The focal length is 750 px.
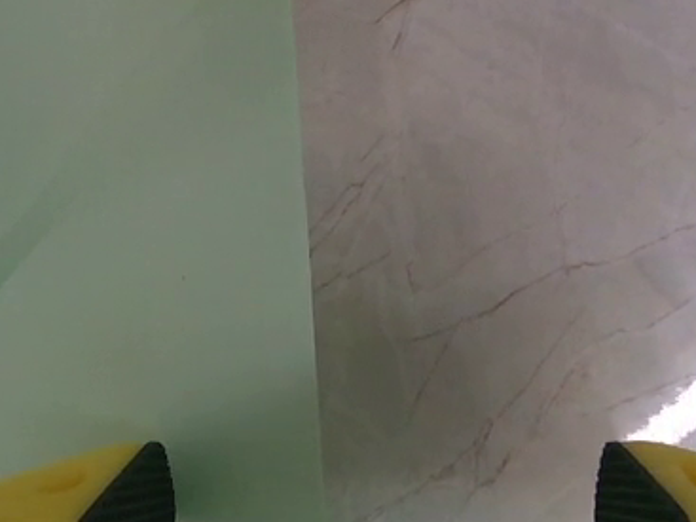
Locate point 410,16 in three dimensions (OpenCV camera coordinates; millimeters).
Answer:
(10, -40, 118)

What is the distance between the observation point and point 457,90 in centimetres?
11.9

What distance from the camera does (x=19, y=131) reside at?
11.7 centimetres

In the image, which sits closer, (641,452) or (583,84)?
(641,452)

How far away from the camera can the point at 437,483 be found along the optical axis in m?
0.125

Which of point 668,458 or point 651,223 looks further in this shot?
point 651,223

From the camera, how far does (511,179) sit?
120 mm

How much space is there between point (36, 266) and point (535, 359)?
0.264ft

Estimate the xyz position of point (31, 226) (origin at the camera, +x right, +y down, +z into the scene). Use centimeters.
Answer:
(-4.9, -0.5, 11.7)

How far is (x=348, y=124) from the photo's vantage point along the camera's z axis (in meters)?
0.120

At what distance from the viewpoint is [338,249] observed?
122 mm

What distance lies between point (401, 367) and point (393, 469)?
0.056 ft

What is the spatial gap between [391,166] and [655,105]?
0.044m

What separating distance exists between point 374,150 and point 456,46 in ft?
0.071

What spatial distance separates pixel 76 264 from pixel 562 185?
0.255 feet

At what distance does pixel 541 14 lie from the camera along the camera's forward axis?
117 mm

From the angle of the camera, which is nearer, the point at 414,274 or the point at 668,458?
the point at 668,458

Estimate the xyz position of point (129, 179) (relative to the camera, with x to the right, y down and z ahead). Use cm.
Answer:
(-3.4, -1.3, 11.7)

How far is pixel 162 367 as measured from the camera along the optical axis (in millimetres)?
113

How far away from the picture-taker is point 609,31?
0.384 feet

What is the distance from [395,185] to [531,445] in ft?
0.158
